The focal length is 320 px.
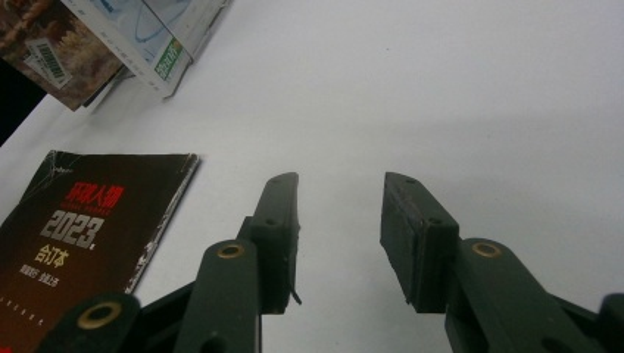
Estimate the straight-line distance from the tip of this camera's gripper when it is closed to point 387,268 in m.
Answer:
0.045

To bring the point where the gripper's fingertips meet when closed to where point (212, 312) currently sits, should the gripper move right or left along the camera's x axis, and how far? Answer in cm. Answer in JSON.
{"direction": "left", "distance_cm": 2.5}

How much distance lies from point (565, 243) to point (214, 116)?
9.04 inches

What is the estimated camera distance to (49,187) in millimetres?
297

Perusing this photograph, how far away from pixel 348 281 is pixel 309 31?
20.5 centimetres

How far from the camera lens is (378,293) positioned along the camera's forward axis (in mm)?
133

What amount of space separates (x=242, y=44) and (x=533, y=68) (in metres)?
0.235

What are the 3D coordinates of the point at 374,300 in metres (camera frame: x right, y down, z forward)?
(0.026, 0.051, 0.132)

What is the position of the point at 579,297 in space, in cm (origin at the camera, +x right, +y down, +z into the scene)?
(8.9, 4.0, 10.6)

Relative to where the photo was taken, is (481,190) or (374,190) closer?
(481,190)

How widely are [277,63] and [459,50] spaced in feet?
0.441

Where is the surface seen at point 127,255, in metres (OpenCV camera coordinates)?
(-0.117, 0.049, 0.202)

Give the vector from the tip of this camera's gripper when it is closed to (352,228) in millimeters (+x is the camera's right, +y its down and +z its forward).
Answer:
(11, 16, 41)

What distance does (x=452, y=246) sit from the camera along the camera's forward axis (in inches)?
2.86

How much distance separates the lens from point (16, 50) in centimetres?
30.2

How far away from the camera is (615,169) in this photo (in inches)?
4.74

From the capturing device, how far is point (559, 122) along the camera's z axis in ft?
0.454

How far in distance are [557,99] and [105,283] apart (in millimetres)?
266

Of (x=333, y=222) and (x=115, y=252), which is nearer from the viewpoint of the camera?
(x=333, y=222)

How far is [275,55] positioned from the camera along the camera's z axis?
0.263 meters

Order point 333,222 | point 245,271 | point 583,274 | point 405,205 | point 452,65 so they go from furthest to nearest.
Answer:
point 452,65 > point 333,222 > point 583,274 > point 405,205 > point 245,271

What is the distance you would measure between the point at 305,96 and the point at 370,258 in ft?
0.405

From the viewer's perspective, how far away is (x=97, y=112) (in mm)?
357

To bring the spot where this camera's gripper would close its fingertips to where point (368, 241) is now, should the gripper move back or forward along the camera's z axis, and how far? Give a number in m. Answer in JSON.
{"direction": "forward", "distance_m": 0.034}

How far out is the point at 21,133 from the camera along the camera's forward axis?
17.02 inches

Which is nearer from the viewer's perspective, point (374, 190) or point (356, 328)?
point (356, 328)

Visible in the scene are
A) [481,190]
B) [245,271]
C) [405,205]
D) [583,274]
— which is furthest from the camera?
[481,190]
